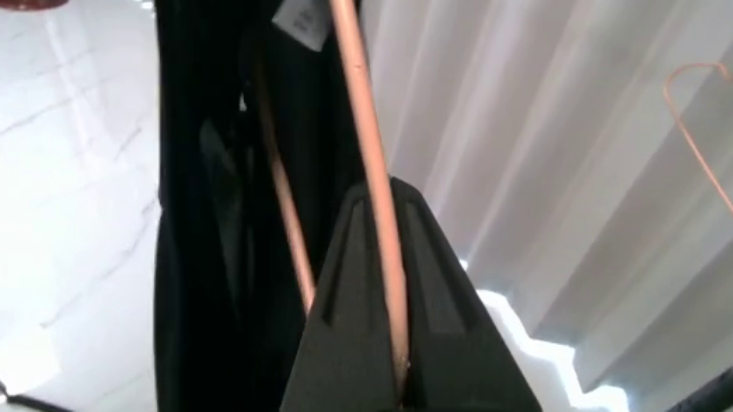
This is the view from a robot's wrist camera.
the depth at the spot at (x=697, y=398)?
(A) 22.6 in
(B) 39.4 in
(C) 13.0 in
A
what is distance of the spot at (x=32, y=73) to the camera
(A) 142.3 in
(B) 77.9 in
B
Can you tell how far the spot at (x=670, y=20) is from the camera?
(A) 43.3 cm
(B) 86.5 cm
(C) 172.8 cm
B
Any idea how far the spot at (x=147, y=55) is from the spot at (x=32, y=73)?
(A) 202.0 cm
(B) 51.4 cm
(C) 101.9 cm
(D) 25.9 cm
B
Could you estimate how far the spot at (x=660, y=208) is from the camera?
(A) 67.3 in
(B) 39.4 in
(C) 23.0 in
B
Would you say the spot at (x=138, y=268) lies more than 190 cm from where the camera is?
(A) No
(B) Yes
A
